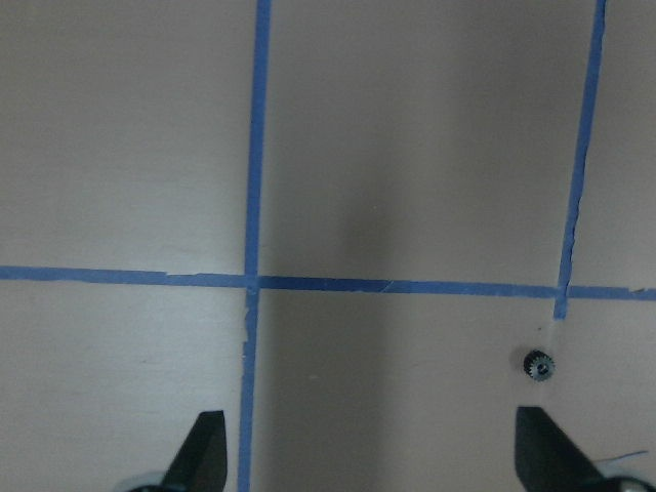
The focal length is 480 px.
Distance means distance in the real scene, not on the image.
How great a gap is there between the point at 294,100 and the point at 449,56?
0.383 feet

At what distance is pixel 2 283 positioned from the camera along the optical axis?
0.350 meters

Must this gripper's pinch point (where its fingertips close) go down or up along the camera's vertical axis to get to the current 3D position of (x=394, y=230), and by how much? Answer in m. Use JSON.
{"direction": "up", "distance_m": 0.071}

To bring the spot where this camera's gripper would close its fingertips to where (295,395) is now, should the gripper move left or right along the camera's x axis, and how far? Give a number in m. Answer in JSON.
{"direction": "left", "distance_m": 0.040}

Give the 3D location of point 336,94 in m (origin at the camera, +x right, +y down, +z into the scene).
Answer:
(0.004, -0.111, 0.344)

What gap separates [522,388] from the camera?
1.265 feet

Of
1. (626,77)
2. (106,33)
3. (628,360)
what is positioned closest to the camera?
(106,33)

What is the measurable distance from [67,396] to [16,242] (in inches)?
4.82

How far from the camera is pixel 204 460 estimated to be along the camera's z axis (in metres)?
0.123

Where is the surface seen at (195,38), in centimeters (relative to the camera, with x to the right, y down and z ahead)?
(-9.5, -14.7, 33.4)

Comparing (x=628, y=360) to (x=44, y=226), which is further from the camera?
(x=628, y=360)

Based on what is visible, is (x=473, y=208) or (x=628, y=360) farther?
(x=628, y=360)

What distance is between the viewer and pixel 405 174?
0.355 metres

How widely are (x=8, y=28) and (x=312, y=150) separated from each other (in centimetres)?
22.5

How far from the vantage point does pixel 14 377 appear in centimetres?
36.0

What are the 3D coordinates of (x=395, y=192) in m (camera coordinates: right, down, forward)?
(0.048, -0.042, 0.357)

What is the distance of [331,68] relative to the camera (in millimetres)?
342

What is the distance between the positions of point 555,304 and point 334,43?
262 mm

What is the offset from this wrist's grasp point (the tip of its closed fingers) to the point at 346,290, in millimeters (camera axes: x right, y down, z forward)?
(0, -25, 205)

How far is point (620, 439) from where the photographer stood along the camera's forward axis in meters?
0.397

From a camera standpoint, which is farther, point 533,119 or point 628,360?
point 628,360

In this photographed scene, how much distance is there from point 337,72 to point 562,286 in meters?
0.239

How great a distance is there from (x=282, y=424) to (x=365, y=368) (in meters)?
0.080

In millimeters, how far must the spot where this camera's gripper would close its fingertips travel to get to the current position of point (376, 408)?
233

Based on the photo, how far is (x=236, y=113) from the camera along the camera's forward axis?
34.2 centimetres

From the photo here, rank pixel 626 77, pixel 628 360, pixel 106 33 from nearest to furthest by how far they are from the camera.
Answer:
pixel 106 33 < pixel 626 77 < pixel 628 360

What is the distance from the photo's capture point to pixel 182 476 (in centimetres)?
11.1
